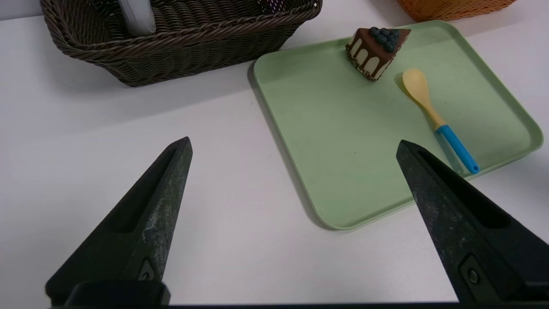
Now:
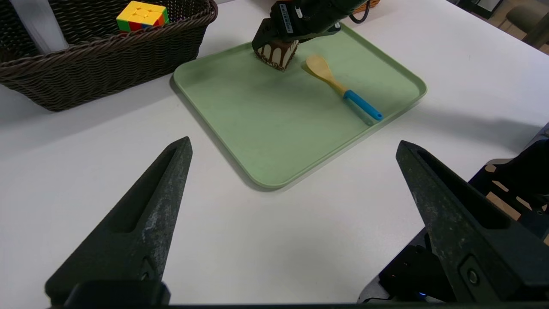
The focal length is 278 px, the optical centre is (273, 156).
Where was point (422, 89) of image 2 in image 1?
[536, 139]
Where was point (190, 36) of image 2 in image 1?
[283, 30]
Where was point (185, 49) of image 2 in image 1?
[274, 41]
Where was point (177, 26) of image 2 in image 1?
[274, 21]
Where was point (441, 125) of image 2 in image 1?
[547, 192]
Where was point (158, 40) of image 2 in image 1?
[249, 33]
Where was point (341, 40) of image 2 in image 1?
[449, 52]
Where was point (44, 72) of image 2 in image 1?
[130, 58]
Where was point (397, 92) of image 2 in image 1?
[502, 136]
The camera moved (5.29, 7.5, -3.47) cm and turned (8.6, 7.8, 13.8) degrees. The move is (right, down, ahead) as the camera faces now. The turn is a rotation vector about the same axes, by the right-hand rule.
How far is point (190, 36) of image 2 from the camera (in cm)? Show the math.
Same point in image 1: (283, 30)
Lens distortion: small
Without the rotation = (283, 30) rotated by (-8.6, -7.8, -13.8) degrees = (222, 82)
Parallax in y = 82 - 36 = 46 px
Pixels from centre = 82 - 156 = -74 px
Depth = (focal length · move down - pixels from centre · move ahead) / parallax = (278 · 7.5 - (-74) · (-3.47)) / 46 = (2085 - 256.78) / 46 = 1828.22 / 46 = 39.7 cm
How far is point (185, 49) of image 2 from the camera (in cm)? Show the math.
Same point in image 1: (274, 41)
Lens distortion: small
Without the rotation = (274, 41) rotated by (-8.6, -7.8, -13.8) degrees = (215, 93)
Parallax in y = 93 - 49 = 44 px
Pixels from centre = 93 - 156 = -63 px
Depth = (focal length · move down - pixels from centre · move ahead) / parallax = (278 · 7.5 - (-63) · (-3.47)) / 44 = (2085 - 218.61) / 44 = 1866.39 / 44 = 42.4 cm
